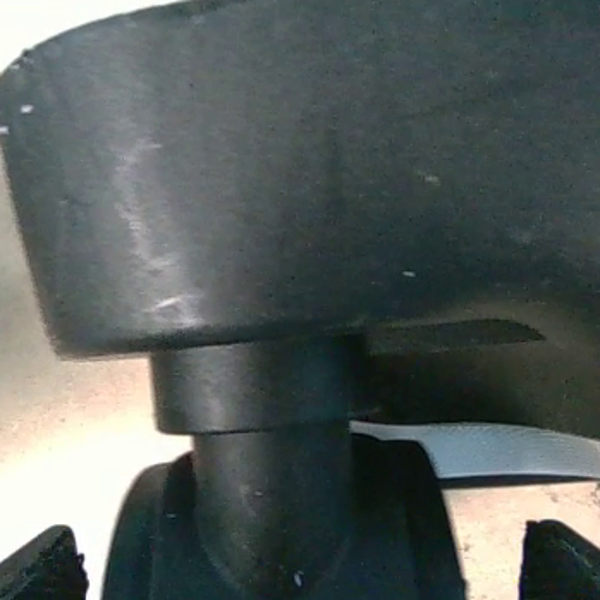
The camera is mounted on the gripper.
From the lens, the black wheel housing at pixel (396, 177) is about 2.2 in away.
The planar move that aligns the end effector with the black wheel housing at pixel (396, 177) is 0.3 in to the right and 2.3 in up.
